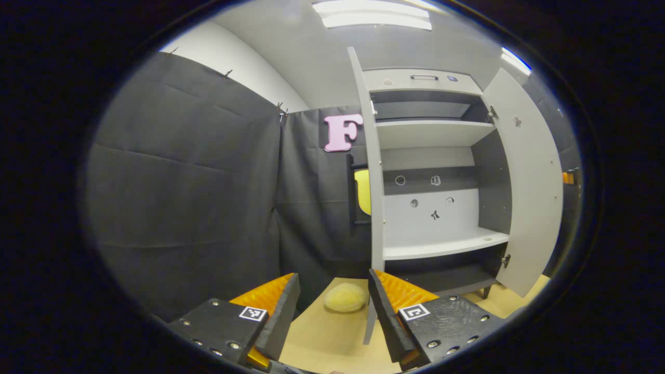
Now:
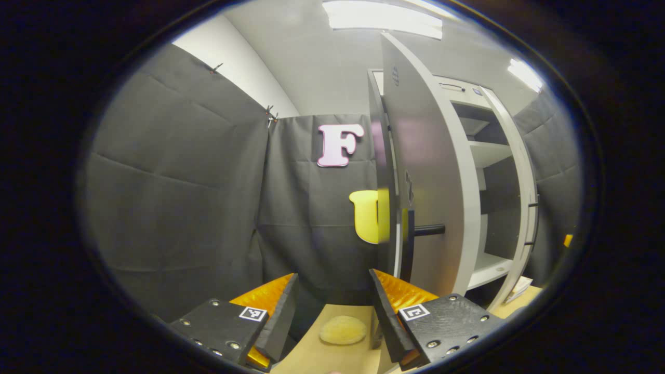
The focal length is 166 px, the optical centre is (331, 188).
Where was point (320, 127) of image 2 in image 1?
[325, 118]
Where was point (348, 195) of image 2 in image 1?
[352, 174]
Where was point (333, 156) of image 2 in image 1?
[338, 142]
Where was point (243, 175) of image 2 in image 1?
[261, 162]
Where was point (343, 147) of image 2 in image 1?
[346, 134]
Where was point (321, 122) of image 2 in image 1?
[326, 114]
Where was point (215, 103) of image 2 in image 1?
[232, 104]
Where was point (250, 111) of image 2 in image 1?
[263, 109]
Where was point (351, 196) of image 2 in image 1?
[355, 175]
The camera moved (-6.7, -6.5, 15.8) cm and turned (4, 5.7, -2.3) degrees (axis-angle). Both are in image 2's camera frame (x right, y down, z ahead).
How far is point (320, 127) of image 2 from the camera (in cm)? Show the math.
Same point in image 1: (325, 118)
Lens distortion: too large to triangulate
Depth by eye ≈ 108.7 cm
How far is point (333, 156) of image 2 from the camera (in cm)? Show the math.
Same point in image 1: (338, 142)
Lens distortion: too large to triangulate
Depth by eye ≈ 101.0 cm
